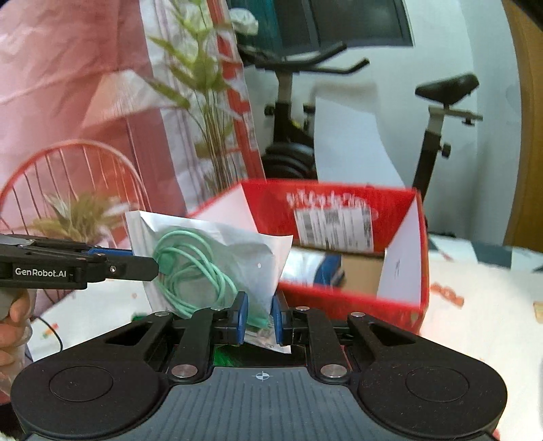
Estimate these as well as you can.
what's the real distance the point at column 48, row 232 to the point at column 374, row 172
998 mm
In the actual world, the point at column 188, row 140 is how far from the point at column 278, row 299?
644 mm
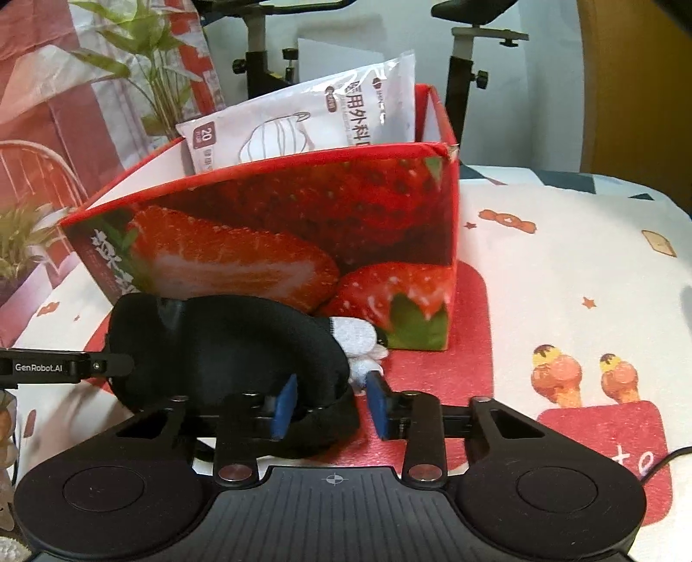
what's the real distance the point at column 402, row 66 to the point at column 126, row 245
278 mm
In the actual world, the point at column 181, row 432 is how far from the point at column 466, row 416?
85 mm
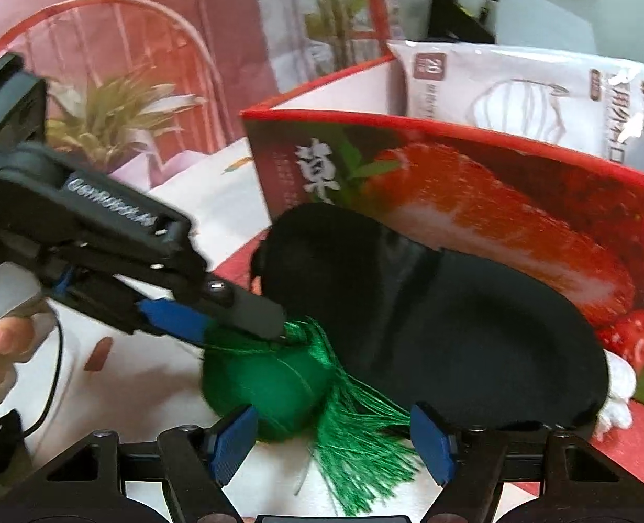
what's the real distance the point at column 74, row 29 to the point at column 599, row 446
616 mm
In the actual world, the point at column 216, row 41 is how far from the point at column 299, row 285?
470 mm
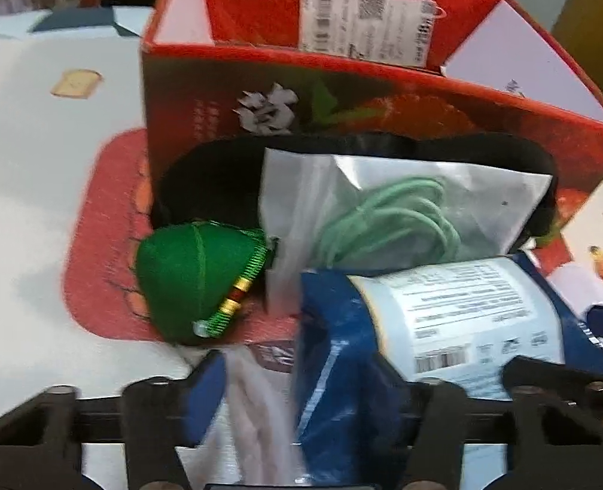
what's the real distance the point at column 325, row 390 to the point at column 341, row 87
132 mm
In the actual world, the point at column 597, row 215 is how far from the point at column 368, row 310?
337 mm
